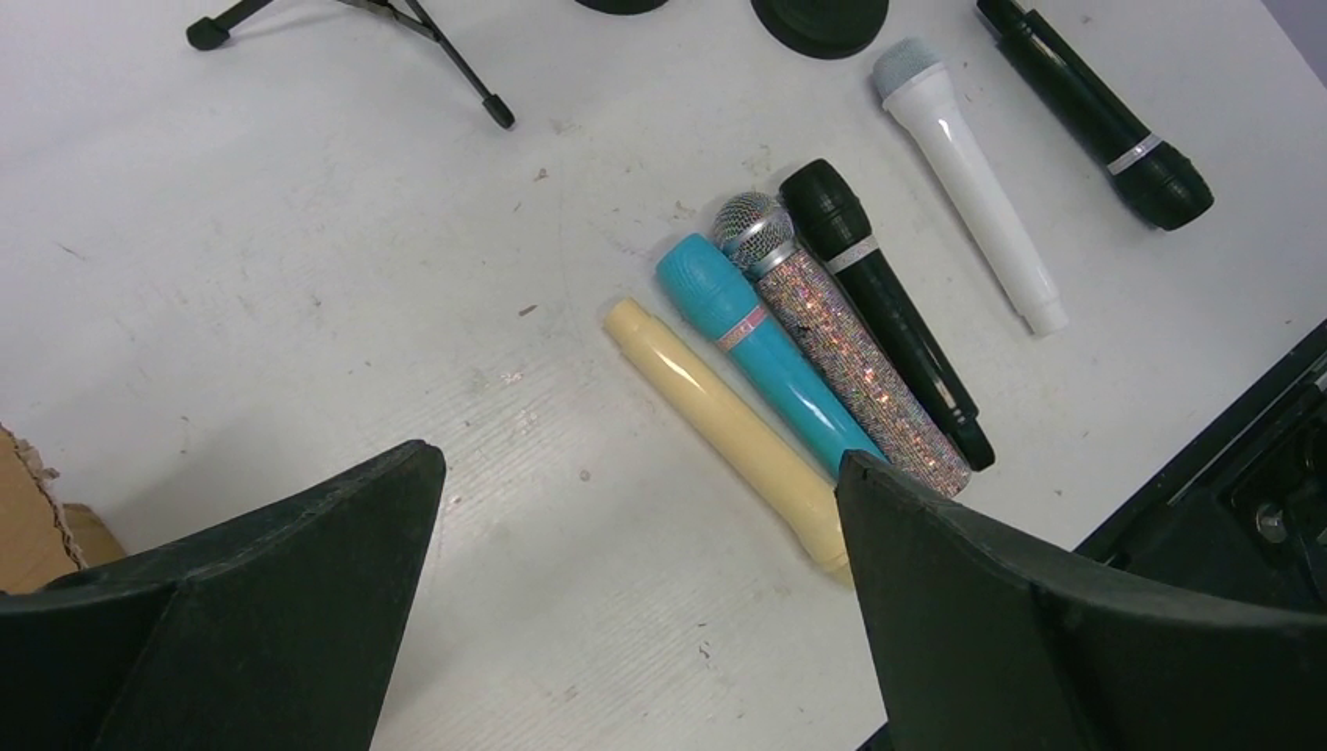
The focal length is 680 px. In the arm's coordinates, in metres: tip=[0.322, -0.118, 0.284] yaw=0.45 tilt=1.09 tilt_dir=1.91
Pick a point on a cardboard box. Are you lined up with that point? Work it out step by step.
Cardboard box: at (57, 540)
Where the gripper would land if it went straight down: (562, 496)
Offset right in the image ≈ -0.174 m
Offset up in the image ≈ -0.023 m
Image right, in the arm's axes = (cos(yaw), sin(yaw)) = (cos(0.45), sin(0.45)) = (0.900, 0.435)
Image up, in the arm's axes = (-sin(yaw), cos(yaw)) = (-0.435, 0.900)
Move = offset right · image right + offset up · image up = -0.174 · (0.900, 0.435) + (-0.023) · (-0.435, 0.900) = (-0.147, -0.096) m
Target = tip + move = (0.322, -0.118) + (-0.147, -0.096) = (0.175, -0.214) m
Length of the move = √((-0.147)² + (-0.096)²) = 0.176 m
Lined up (within 0.02 m)? 0.176 ≥ 0.02, so no
